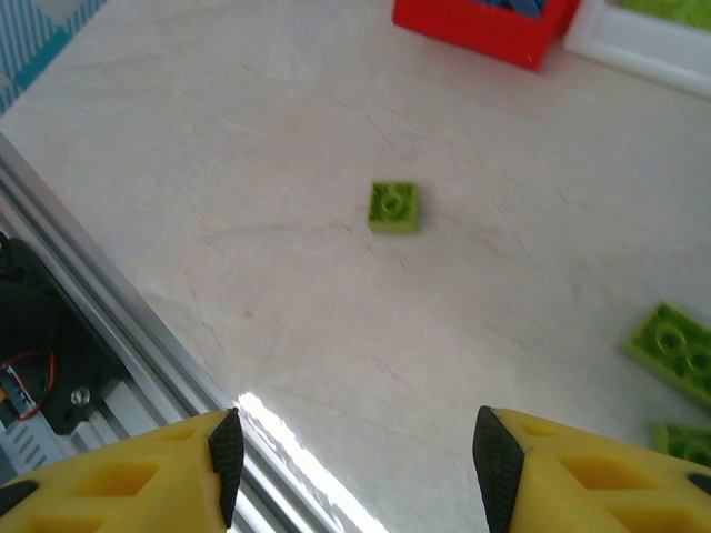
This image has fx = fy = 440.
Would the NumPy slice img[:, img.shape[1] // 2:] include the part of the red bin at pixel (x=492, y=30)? yes
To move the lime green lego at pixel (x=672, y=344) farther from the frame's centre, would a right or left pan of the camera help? left
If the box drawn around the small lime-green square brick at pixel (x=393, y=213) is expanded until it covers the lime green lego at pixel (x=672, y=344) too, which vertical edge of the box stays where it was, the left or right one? left
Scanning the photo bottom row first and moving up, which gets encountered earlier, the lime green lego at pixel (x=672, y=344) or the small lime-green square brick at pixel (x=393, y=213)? the lime green lego
